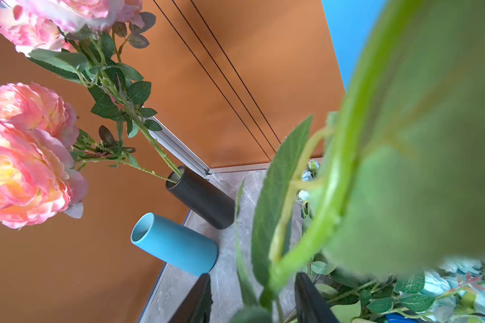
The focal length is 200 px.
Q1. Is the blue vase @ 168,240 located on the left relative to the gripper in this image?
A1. Yes.

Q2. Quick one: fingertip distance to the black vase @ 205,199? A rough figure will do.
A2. 443 mm.

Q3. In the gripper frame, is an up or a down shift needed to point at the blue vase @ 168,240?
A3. Down.

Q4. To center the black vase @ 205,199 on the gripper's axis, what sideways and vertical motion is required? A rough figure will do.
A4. 128 mm to the left, 206 mm down.

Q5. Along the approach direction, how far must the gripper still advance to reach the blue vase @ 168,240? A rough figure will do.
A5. 271 mm.

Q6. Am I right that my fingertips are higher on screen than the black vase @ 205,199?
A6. No.

